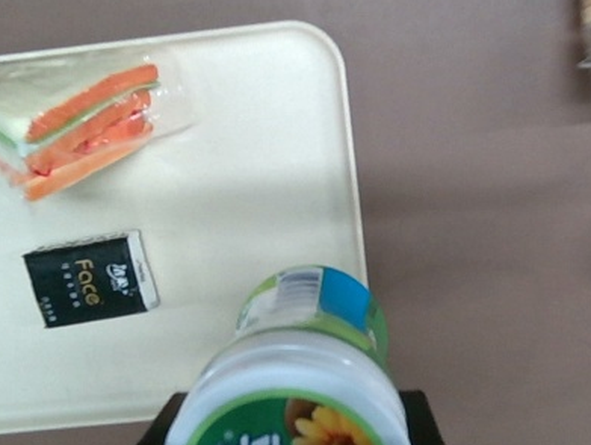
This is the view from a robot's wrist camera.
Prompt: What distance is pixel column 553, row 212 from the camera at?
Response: 38.8 cm

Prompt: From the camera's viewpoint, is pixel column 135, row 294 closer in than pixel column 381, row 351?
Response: Nope

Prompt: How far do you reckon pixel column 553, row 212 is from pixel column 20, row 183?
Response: 32.8 cm

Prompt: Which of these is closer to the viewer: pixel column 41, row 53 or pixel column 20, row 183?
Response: Pixel column 20, row 183

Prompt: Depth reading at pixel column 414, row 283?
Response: 40.9 cm

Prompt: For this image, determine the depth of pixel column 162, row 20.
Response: 37.7 cm

